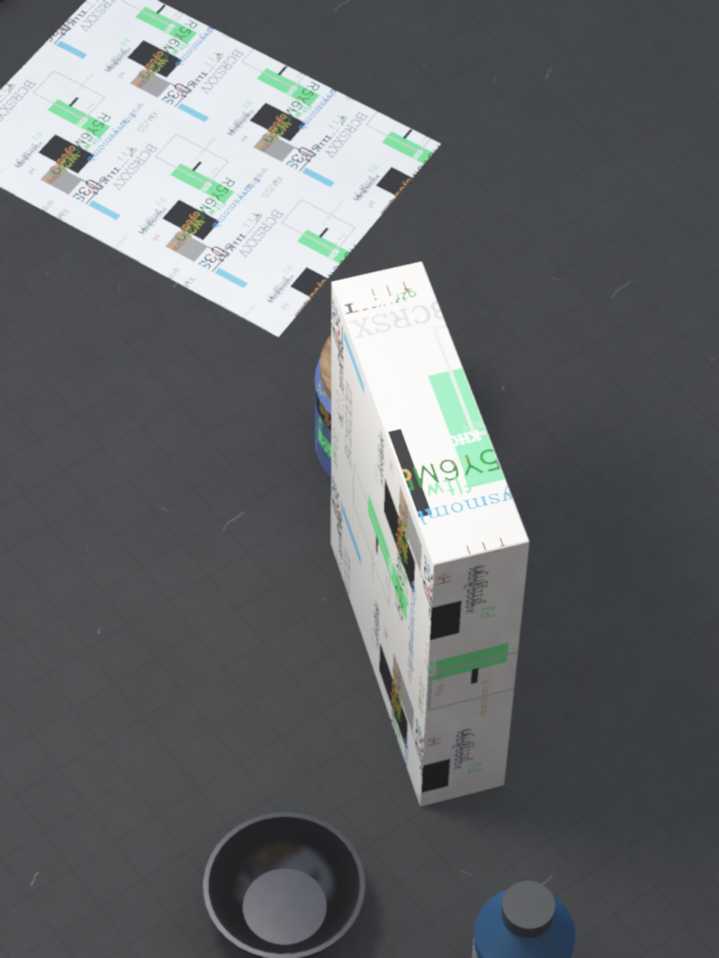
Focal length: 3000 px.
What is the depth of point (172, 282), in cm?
211.3
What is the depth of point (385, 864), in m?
1.861
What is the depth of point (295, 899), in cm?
184.3
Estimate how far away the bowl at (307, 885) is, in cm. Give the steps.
Real size ≈ 9.7 cm
Opposite edges: (203, 885), (364, 885)
Size in the image = 364 - 203 = 161 px
Depth = focal length × real size / size in the image = 3000 × 9.7 / 161 = 180.7 cm
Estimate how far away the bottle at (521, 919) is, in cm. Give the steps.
Real size ≈ 5.5 cm
Opposite edges: (476, 919), (572, 919)
Size in the image = 572 - 476 = 96 px
Depth = focal length × real size / size in the image = 3000 × 5.5 / 96 = 171.9 cm
